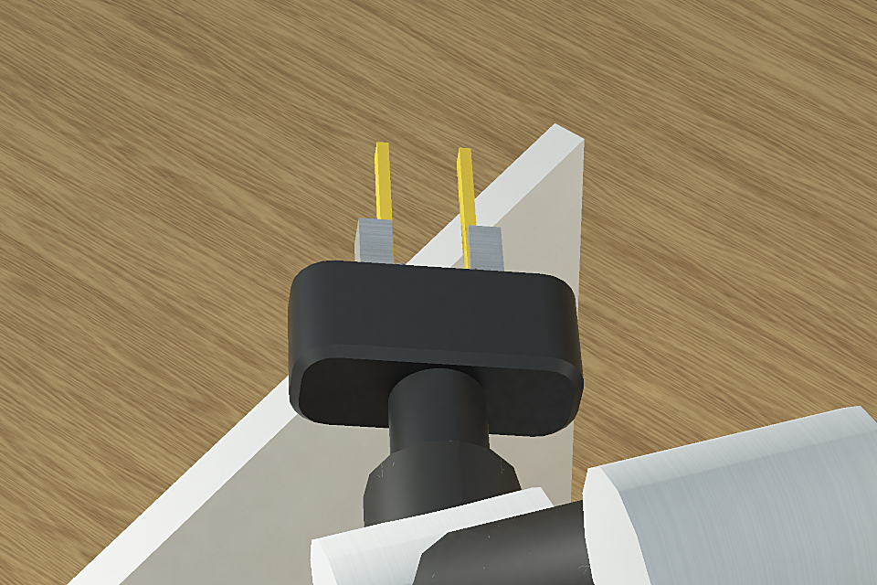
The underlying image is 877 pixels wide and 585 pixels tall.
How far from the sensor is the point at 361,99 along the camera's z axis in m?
3.05

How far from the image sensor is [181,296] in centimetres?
288.6

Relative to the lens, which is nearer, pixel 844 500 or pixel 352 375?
pixel 844 500

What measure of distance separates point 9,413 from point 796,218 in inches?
28.30

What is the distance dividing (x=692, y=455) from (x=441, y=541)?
228 millimetres

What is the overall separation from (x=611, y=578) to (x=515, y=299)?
0.34 meters

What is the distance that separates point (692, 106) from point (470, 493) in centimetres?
165.5

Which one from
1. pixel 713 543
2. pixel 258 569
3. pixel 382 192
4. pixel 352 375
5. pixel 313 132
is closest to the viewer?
pixel 713 543

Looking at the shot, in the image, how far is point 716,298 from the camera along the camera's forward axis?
2881 millimetres

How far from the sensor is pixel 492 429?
59.92 inches

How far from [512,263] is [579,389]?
30.2cm

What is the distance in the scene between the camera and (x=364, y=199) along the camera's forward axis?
296.3 centimetres

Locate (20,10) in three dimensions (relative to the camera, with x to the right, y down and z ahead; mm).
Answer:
(-397, -268, 3132)

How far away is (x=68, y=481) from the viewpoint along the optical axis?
2.75 meters

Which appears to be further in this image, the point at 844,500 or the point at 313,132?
the point at 313,132

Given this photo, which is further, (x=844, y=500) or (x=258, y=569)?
(x=258, y=569)

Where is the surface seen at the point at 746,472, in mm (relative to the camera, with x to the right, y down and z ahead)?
(108, 63, 1160)

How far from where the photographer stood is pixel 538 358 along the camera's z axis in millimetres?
1496

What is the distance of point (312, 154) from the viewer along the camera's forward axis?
3.00m

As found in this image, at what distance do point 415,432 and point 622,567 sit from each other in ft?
0.99

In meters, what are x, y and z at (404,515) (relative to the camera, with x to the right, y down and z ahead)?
(-0.015, 0.095, 1.416)

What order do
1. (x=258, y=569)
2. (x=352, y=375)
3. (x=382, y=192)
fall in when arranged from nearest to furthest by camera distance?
1. (x=352, y=375)
2. (x=382, y=192)
3. (x=258, y=569)

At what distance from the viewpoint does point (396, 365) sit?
58.64 inches
